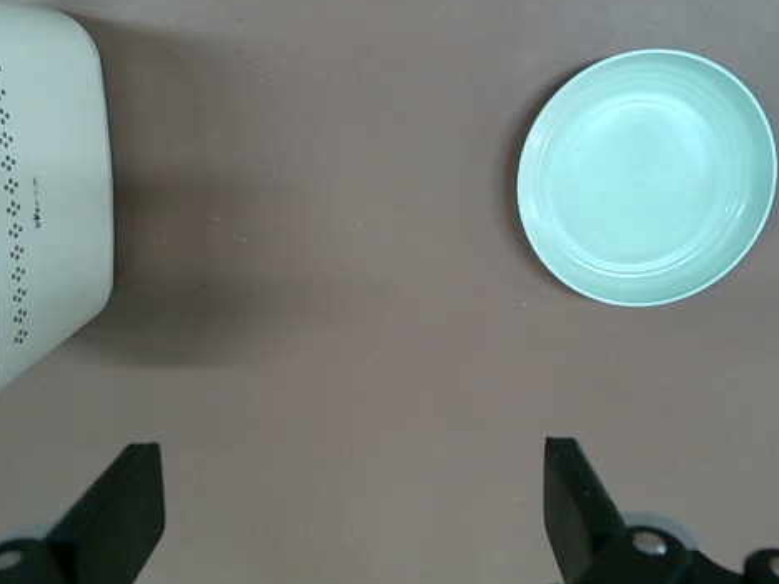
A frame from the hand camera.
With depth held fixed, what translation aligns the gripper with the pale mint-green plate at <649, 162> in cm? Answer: Right by 20.7 centimeters and up by 7.1 centimeters.
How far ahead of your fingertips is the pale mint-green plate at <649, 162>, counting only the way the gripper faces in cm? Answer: About 34.8 centimeters.
